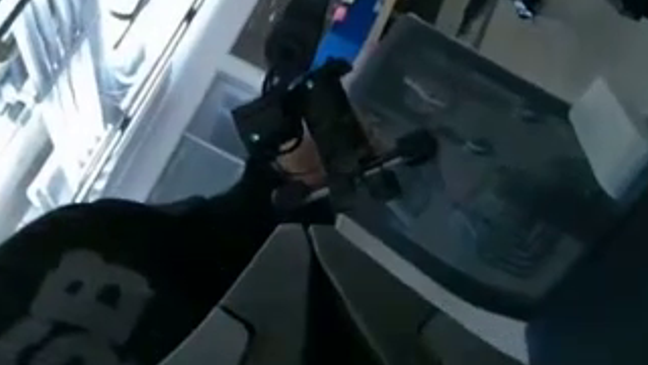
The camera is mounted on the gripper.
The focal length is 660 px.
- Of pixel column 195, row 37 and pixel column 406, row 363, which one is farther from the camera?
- Pixel column 195, row 37
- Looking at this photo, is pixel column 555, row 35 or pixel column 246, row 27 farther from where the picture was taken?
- Pixel column 246, row 27
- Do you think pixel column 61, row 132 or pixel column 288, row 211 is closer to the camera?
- Pixel column 288, row 211
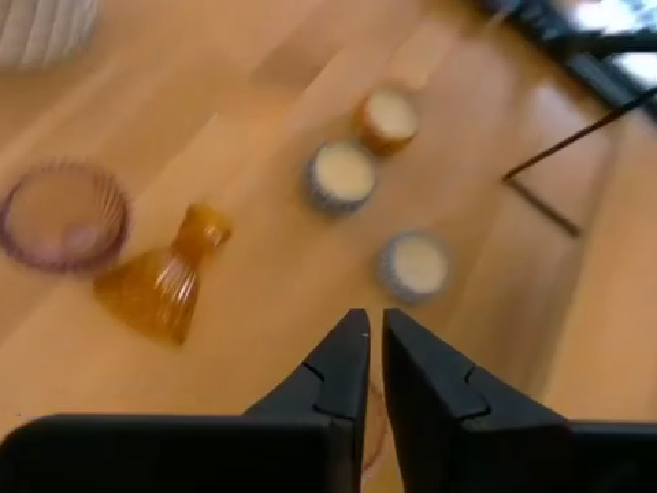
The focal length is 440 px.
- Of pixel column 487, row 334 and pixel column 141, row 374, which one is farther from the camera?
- Pixel column 487, row 334
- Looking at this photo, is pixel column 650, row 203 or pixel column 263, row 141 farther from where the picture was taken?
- Pixel column 263, row 141
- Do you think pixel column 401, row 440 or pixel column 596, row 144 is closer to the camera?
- Pixel column 401, row 440
